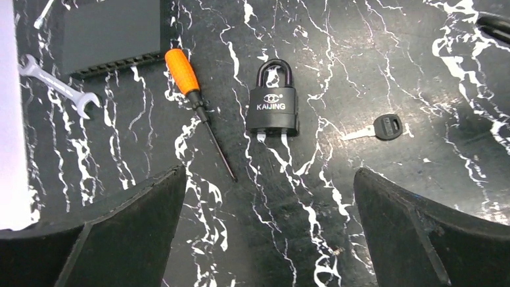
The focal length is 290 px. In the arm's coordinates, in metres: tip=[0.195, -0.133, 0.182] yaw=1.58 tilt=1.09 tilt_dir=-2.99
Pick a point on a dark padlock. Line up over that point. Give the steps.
Dark padlock: at (274, 106)
Going straight down, the gripper lands at: (311, 184)
Error right in the picture ≈ -0.034 m
Error up in the picture ≈ 0.082 m
Picture right, in the arm's axes = (cos(yaw), sin(yaw)) = (cos(1.58), sin(1.58)) = (-0.009, 1.000)
Picture up, in the arm's axes = (-sin(yaw), cos(yaw)) = (-1.000, -0.009)
Move = error right · picture right + error up · picture up = -0.034 · (-0.009, 1.000) + 0.082 · (-1.000, -0.009) = (-0.082, -0.035) m
Goal = tip + move = (0.195, -0.133) + (-0.082, -0.035) = (0.113, -0.168) m
Distance to move = √((-0.082)² + (-0.035)²) = 0.089 m
Lined up to begin with (within 0.02 m)? 0.089 ≥ 0.02, so no
